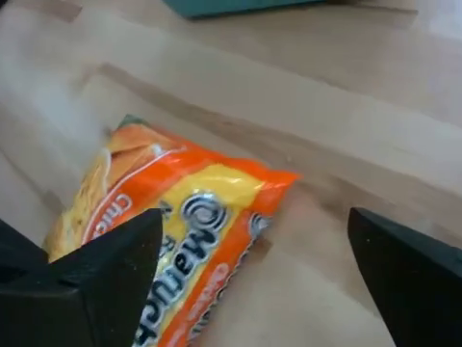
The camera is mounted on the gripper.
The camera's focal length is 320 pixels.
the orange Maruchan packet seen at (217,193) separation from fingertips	0.04 meters
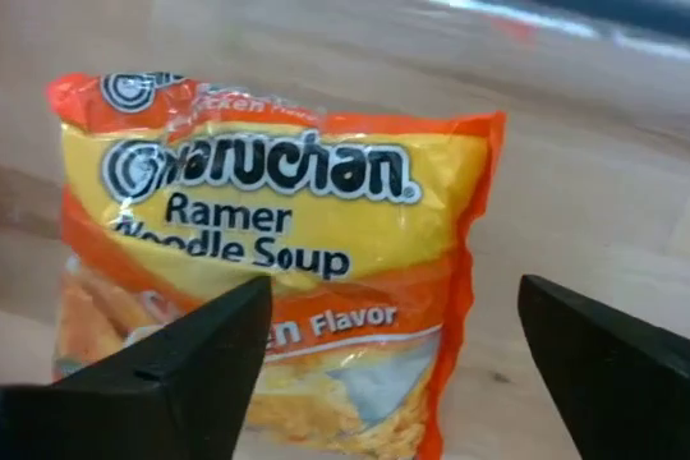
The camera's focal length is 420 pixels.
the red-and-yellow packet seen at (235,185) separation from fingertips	0.05 meters
